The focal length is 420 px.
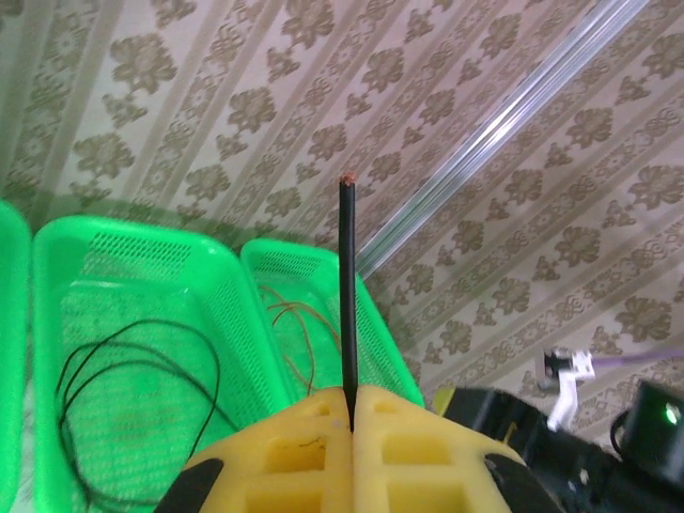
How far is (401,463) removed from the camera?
0.240 feet

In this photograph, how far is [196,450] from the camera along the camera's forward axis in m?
0.51

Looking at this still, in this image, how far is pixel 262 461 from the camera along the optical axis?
6.7 cm

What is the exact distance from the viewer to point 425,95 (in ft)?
2.15

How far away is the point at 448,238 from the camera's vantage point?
83.2cm

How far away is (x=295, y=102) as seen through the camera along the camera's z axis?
1.877 feet

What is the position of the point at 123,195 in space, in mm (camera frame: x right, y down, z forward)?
(-308, -86, 574)

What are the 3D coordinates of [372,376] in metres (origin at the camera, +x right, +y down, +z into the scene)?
(0.048, 0.216, 0.752)

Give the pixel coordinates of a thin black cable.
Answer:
[348, 289]

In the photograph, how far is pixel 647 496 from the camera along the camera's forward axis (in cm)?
30.8

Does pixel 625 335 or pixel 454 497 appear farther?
pixel 625 335

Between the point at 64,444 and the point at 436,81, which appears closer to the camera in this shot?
the point at 64,444

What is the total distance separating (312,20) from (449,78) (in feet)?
0.84

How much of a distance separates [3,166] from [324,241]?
0.52 meters

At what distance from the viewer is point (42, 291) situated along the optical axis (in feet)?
1.38

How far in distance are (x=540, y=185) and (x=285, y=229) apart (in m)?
0.46

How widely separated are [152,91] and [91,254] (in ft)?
0.74

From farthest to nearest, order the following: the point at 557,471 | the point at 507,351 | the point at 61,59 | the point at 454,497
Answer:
the point at 507,351 → the point at 61,59 → the point at 557,471 → the point at 454,497
